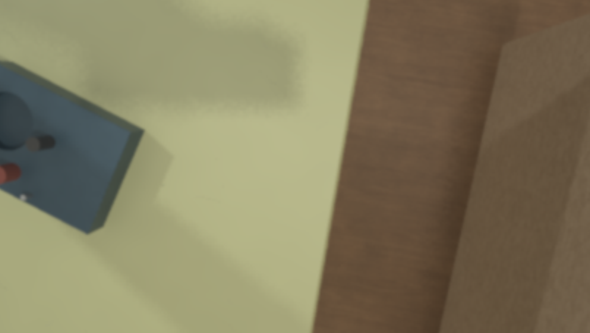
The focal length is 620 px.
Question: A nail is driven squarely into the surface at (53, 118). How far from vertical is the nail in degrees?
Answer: 0 deg

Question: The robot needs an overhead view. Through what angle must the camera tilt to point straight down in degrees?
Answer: 9 deg

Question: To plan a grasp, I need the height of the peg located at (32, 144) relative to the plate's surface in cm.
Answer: 2.4 cm

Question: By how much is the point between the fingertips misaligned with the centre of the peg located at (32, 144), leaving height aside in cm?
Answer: 23.4 cm

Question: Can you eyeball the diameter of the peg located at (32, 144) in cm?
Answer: 1.1 cm

